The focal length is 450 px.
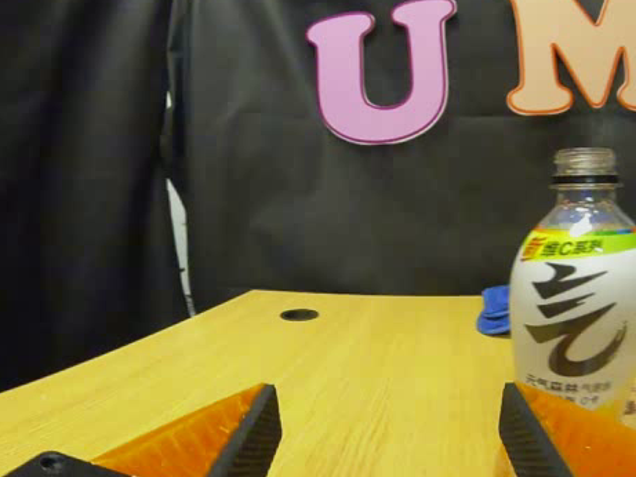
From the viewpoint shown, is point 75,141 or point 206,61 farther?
point 206,61

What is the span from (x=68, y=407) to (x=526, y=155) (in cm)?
78.5

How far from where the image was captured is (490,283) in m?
0.776

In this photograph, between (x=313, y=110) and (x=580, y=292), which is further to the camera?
(x=313, y=110)

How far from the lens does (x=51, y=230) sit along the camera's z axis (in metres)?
0.654

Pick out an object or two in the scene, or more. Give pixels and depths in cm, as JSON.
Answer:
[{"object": "bottle", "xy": [584, 302], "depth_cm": 14.1}]

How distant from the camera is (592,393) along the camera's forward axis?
14.8cm

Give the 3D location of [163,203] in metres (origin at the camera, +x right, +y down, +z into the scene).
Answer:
(-0.316, -0.074, 0.859)

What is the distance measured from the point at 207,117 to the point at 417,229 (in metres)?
0.487

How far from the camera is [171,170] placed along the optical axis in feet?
2.858

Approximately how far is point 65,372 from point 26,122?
462 millimetres

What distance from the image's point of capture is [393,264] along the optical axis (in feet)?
2.748

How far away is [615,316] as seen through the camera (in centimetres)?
13.7

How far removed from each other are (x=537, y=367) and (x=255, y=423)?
115 millimetres

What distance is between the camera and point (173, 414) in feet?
1.098

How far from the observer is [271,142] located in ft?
2.803

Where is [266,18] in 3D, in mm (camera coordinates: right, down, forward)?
(-132, -540, 859)
